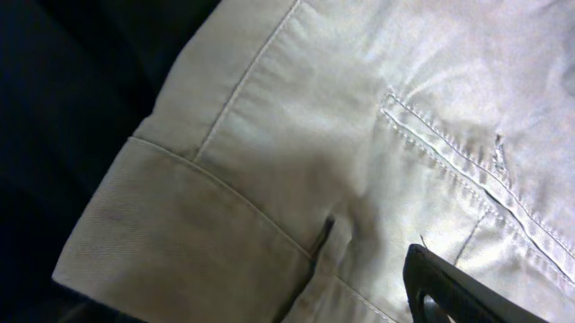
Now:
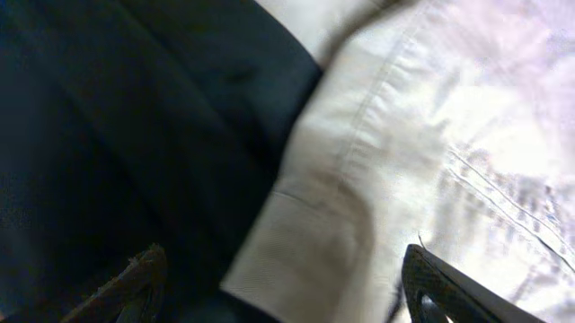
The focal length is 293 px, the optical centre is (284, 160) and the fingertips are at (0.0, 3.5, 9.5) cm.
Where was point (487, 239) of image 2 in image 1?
[427, 193]
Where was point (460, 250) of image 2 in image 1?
[394, 207]
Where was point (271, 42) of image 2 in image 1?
out of view
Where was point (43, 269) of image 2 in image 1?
out of view
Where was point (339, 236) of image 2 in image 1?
[217, 190]
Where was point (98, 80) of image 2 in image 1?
out of view
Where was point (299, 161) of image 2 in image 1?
[173, 93]
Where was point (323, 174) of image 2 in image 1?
[204, 111]
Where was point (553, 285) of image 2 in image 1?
[498, 240]
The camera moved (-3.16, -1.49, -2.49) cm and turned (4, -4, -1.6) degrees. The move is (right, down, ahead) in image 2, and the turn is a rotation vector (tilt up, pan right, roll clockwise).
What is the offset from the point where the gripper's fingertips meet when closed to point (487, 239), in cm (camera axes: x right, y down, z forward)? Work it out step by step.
In image 1: (427, 193)
Lens distortion: small
Without the rotation = (427, 193) rotated by (-4, 4, 1.6) degrees = (454, 220)
Disparity in x = 454 - 487 = -33 px
Pixels from centre = 454 - 284 = 170 px
Depth = (focal length * move right - pixels from centre * move ahead) / disparity = (293 * (-3.16) - 170 * (-2.49)) / (-33) = (-925.88 - (-423.3)) / (-33) = -502.58 / (-33) = 15.2 cm
Right of the camera ~ 10.7 cm
Down from the camera ~ 4.2 cm
From the fingertips = (right, down, depth) - fingertips = (10.7, 4.2, 15.2) - (0.0, 3.5, 9.5) = (10.7, 0.7, 5.7) cm
If I closed now, would that point be between the fingertips? no
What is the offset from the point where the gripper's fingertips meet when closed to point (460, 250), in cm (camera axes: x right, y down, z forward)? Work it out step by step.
In image 1: (394, 207)
Lens distortion: small
Without the rotation = (394, 207) rotated by (-4, 4, 1.6) degrees = (418, 233)
Disparity in x = 418 - 460 = -42 px
Pixels from centre = 418 - 284 = 134 px
Depth = (focal length * move right - pixels from centre * move ahead) / disparity = (293 * (-3.16) - 134 * (-2.49)) / (-42) = (-925.88 - (-333.66)) / (-42) = -592.22 / (-42) = 14.1 cm
Right of the camera = (x - centre x) * depth / focal length = (460 - 284) * 14.1 / 293 = 8.5 cm
Down from the camera = (y - centre y) * depth / focal length = (250 - 160) * 14.1 / 293 = 4.3 cm
From the fingertips = (right, down, depth) - fingertips = (8.5, 4.3, 14.1) - (0.0, 3.5, 9.5) = (8.5, 0.8, 4.6) cm
If I closed now, would that point be between the fingertips? no
